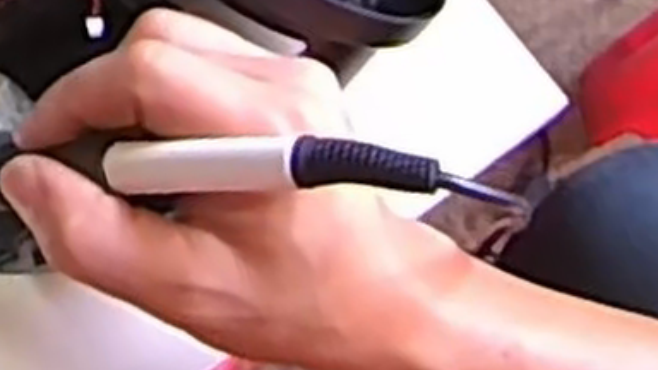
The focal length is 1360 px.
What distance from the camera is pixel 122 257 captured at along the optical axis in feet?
1.16

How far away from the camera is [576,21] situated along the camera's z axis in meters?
1.01

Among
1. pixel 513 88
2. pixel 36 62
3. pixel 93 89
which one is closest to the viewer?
pixel 93 89

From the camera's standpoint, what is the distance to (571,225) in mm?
514

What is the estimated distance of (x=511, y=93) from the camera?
52.7cm

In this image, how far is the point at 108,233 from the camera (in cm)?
35.1

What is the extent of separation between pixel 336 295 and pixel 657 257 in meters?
0.17

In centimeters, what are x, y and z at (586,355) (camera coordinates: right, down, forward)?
(7.7, 5.1, 42.2)

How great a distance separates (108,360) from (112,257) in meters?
0.13

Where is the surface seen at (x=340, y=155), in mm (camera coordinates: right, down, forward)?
(3, -7, 330)

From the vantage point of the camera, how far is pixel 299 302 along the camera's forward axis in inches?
14.51

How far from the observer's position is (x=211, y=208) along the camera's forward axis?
0.36 metres

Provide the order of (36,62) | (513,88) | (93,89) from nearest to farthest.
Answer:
(93,89) < (36,62) < (513,88)

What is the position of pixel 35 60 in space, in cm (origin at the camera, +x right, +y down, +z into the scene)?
(-9.9, -4.2, 45.2)

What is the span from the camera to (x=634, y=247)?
50.1cm

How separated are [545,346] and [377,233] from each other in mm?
68

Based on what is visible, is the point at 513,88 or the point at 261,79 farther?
the point at 513,88

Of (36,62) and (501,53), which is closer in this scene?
(36,62)

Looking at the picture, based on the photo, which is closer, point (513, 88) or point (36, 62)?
point (36, 62)

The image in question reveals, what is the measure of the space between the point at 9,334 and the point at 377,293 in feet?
0.53

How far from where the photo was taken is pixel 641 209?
0.50 m

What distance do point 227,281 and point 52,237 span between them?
4.8 centimetres

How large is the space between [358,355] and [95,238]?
0.09 metres
